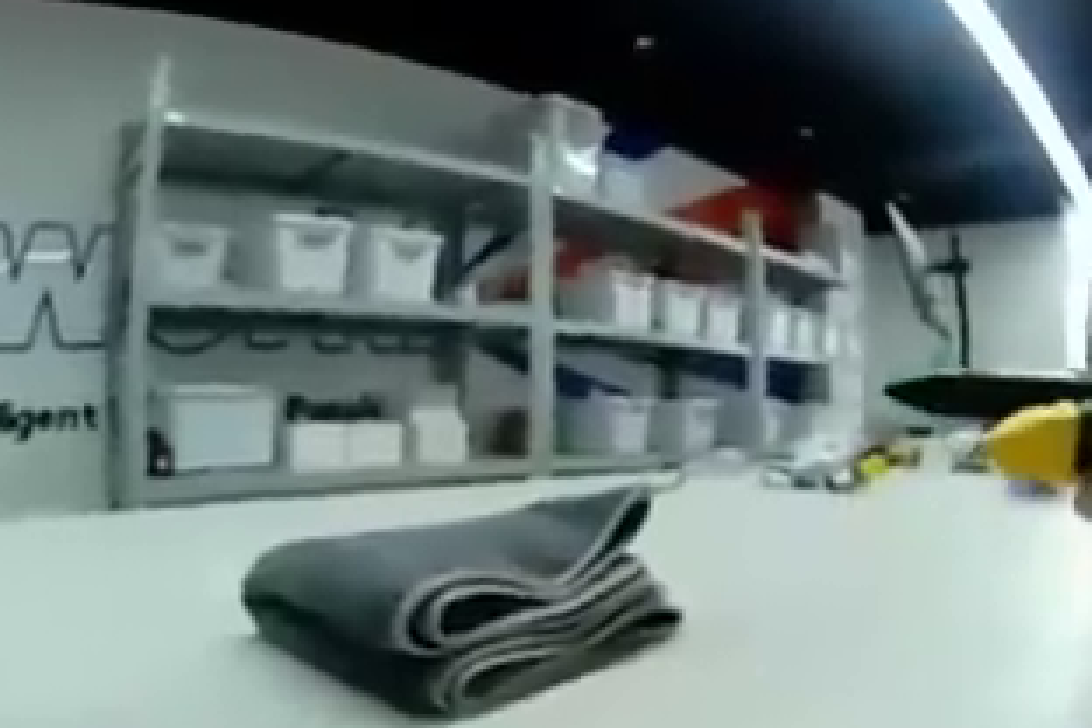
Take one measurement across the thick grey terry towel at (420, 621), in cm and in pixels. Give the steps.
Actual size ≈ 20.1 cm
Opposite edges: (276, 645), (656, 582)
Apparent size = √((656 − 276)² + (645 − 582)²) = 385 px
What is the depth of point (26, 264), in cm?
213.2
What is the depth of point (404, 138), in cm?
311.3
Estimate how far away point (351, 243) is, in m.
2.387
